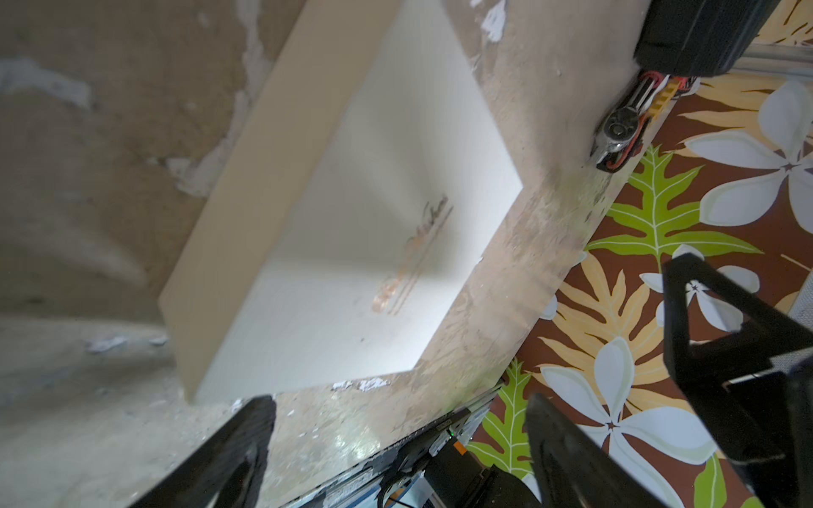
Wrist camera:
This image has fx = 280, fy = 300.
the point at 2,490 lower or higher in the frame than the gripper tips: Lower.
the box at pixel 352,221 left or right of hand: Left.
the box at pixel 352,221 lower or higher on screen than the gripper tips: Higher.
